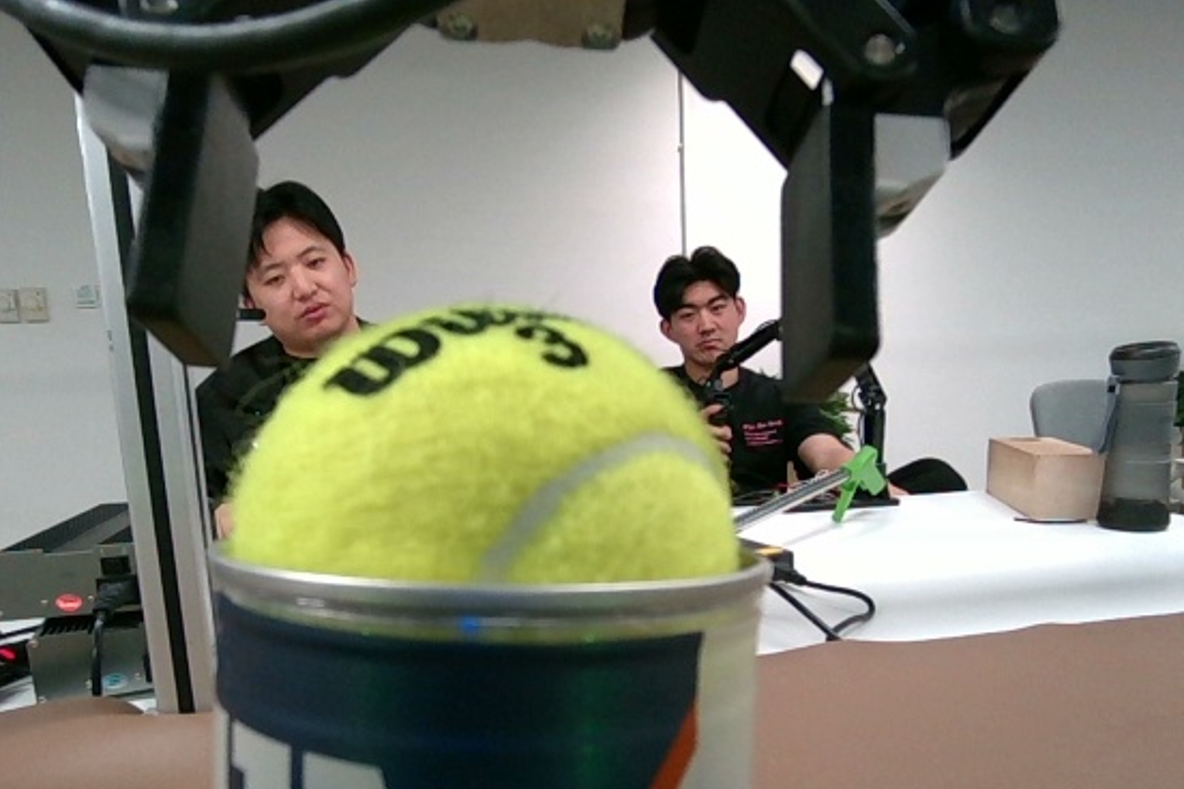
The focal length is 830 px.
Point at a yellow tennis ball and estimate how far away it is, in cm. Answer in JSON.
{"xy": [483, 449], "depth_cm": 8.6}
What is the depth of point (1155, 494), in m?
1.053
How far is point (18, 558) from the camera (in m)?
0.616
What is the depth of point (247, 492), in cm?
9.5
